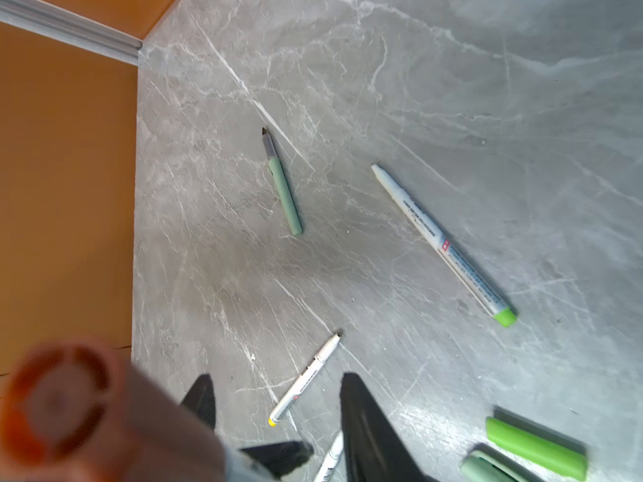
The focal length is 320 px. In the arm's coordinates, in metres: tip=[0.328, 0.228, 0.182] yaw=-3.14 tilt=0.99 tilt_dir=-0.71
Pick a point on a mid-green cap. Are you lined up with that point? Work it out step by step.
Mid-green cap: pixel (556, 458)
Going straight down, the gripper lands at: (476, 316)
Offset right in the picture: about 0.035 m
Offset up in the picture: about -0.059 m
Picture right, in the arm's axes = (cos(yaw), sin(yaw)) = (cos(-3.14), sin(-3.14)) = (-1.000, -0.002)
Picture up, in the arm's axes = (-sin(yaw), cos(yaw)) = (0.002, -1.000)
Move = offset right * picture right + offset up * picture up = 0.035 * (-1.000, -0.002) + (-0.059) * (0.002, -1.000) = (-0.035, 0.059) m
New position = tip + move = (0.328, 0.228) + (-0.035, 0.059) = (0.293, 0.287) m
Length of the move = sqrt((-0.035)^2 + 0.059^2) = 0.069 m
Lined up (within 0.02 m)? 0.069 >= 0.02, so no
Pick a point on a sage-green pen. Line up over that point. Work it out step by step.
Sage-green pen: pixel (276, 170)
Going straight down, the gripper lands at: (476, 316)
Offset right in the picture: about -0.171 m
Offset up in the picture: about 0.111 m
Picture right, in the arm's axes = (cos(yaw), sin(yaw)) = (cos(-3.14), sin(-3.14)) = (-1.000, -0.002)
Picture up, in the arm's axes = (-sin(yaw), cos(yaw)) = (0.002, -1.000)
Move = offset right * picture right + offset up * picture up = -0.171 * (-1.000, -0.002) + 0.111 * (0.002, -1.000) = (0.171, -0.111) m
New position = tip + move = (0.328, 0.228) + (0.171, -0.111) = (0.499, 0.117) m
Length of the move = sqrt(0.171^2 + (-0.111)^2) = 0.204 m
Already lined up (within 0.02 m)? 0.204 >= 0.02, so no
